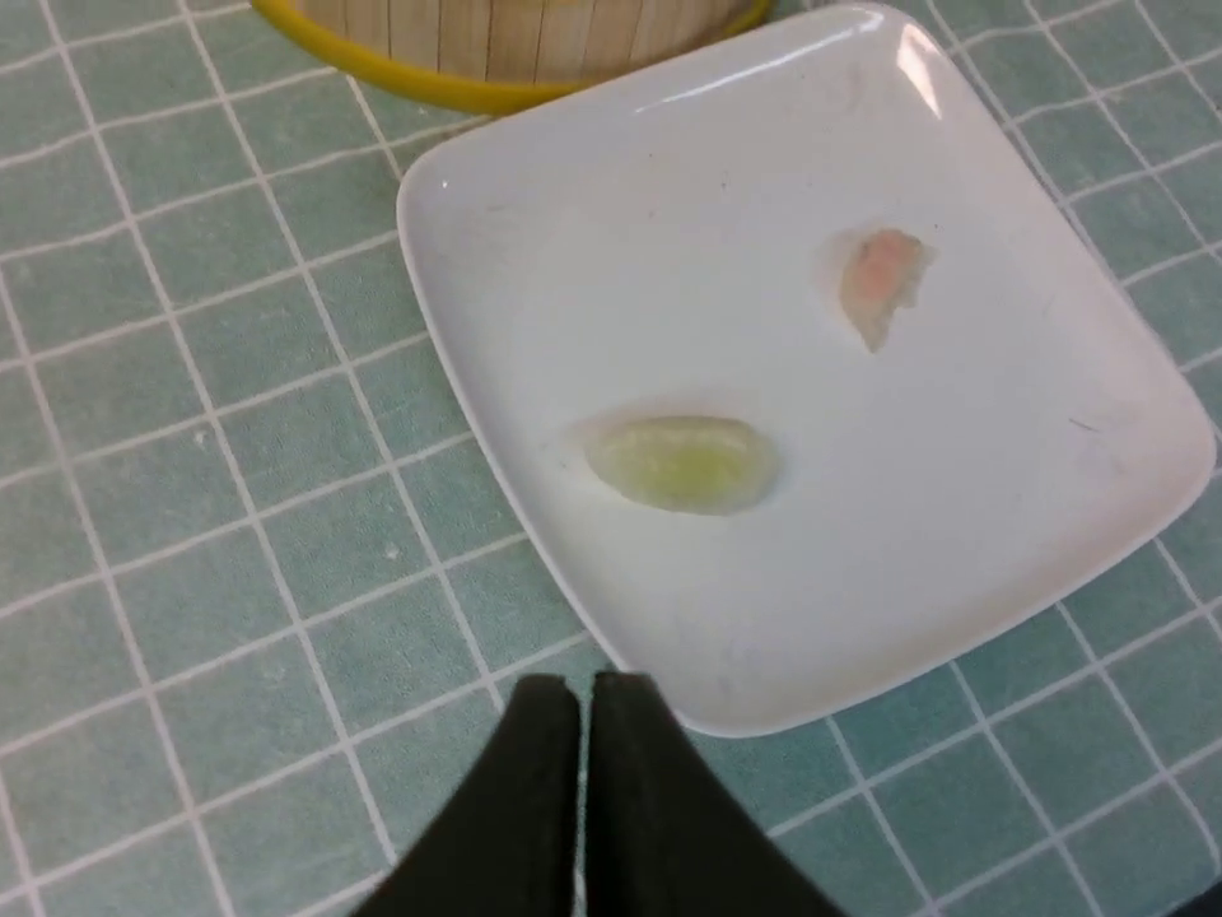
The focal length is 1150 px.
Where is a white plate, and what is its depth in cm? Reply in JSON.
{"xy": [623, 220], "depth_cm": 42.7}
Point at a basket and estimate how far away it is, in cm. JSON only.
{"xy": [475, 55], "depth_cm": 41.7}
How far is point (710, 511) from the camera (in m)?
0.390
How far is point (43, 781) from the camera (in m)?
0.335
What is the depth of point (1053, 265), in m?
0.436
